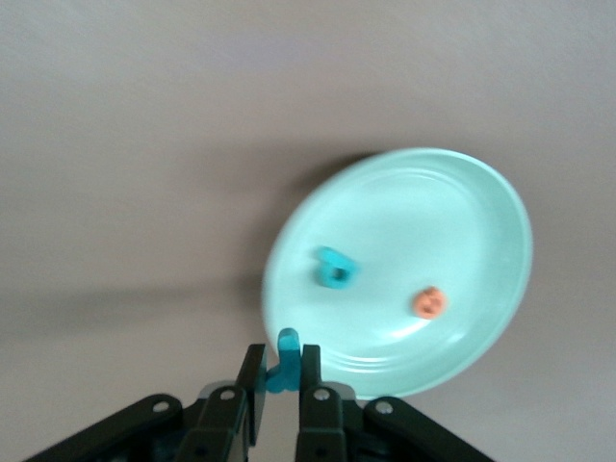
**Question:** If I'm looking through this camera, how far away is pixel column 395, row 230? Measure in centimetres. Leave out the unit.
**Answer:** 27.1

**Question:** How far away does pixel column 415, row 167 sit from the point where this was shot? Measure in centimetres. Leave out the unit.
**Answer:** 25.1

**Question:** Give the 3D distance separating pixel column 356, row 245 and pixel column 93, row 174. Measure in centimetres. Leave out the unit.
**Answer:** 17.5

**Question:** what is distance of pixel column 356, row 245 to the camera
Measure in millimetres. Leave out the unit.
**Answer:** 268

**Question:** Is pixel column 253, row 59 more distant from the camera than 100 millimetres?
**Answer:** yes

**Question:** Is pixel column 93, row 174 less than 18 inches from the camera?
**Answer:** yes

